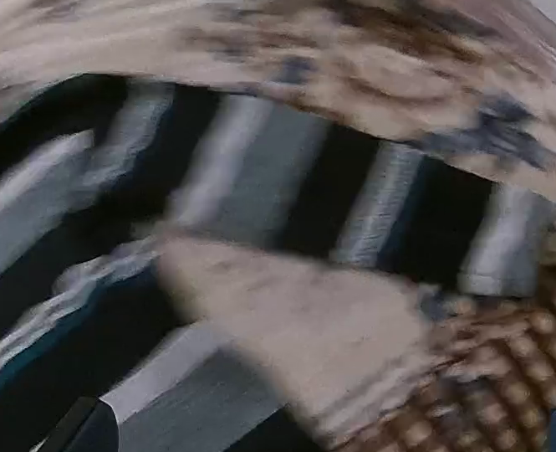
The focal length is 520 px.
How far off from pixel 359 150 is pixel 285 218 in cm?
9.1

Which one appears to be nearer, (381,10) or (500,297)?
(500,297)

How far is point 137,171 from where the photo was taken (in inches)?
19.01

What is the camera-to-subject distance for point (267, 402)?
0.405 metres

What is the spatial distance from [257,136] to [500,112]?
24.7 centimetres

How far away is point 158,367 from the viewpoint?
0.425m

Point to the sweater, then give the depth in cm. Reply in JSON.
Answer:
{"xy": [137, 289], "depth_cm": 45.3}

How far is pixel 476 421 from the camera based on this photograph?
1.231ft

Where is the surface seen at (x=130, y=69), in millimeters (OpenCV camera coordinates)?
(-169, -177, 551)

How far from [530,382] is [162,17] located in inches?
21.76

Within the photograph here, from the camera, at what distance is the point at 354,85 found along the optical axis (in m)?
0.513

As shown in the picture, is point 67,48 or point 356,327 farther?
point 67,48

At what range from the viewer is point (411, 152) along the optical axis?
44.9 cm

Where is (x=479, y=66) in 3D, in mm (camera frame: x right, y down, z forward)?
(213, -175, 506)

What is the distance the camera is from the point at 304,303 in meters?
0.436

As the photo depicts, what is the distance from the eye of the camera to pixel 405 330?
0.415 m

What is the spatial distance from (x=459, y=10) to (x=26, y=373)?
1.983ft
